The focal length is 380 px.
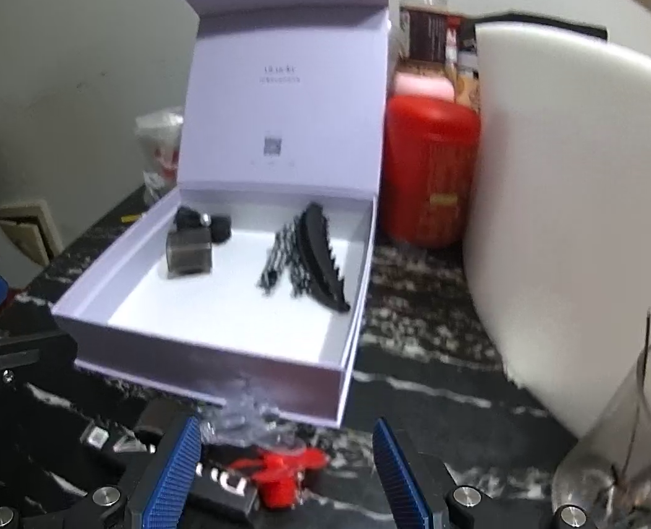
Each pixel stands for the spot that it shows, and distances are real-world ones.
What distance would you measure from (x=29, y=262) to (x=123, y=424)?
2.724 ft

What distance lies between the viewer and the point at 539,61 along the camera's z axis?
0.204 metres

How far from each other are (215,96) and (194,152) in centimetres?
7.0

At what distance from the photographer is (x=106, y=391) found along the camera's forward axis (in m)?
0.243

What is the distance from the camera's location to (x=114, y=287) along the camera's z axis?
309 millimetres

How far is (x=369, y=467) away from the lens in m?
0.208

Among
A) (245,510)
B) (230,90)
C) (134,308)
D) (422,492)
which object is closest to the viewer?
(422,492)

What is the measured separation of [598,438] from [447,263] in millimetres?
236

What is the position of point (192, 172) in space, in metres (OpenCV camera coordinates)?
(-0.146, -0.107, 0.404)

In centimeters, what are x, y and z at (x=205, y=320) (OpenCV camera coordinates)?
(-10.1, 4.6, 30.9)

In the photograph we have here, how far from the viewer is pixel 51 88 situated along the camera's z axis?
60.3 centimetres

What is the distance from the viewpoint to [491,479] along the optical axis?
19.8 cm

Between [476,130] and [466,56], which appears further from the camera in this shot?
[466,56]

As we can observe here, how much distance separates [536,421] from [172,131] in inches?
18.06

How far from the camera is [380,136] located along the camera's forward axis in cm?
36.8

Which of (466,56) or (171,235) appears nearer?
(171,235)

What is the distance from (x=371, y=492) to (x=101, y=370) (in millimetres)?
224

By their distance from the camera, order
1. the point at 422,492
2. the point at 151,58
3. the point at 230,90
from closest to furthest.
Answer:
the point at 422,492, the point at 230,90, the point at 151,58

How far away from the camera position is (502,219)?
0.285m

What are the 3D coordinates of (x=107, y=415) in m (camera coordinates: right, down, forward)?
(-0.157, 0.105, 0.227)

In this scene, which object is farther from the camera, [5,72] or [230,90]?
[5,72]

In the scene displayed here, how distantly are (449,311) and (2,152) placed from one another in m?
1.091

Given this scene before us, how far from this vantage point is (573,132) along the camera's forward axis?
0.626ft
